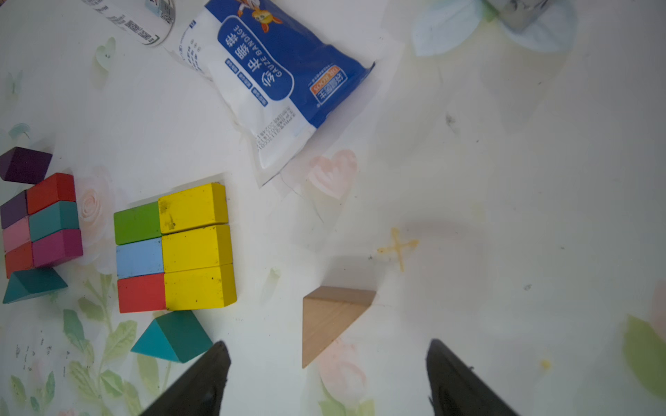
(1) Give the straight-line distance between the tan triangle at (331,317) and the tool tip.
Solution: ~43mm
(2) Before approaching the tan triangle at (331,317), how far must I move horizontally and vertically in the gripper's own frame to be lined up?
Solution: right 2mm / down 23mm
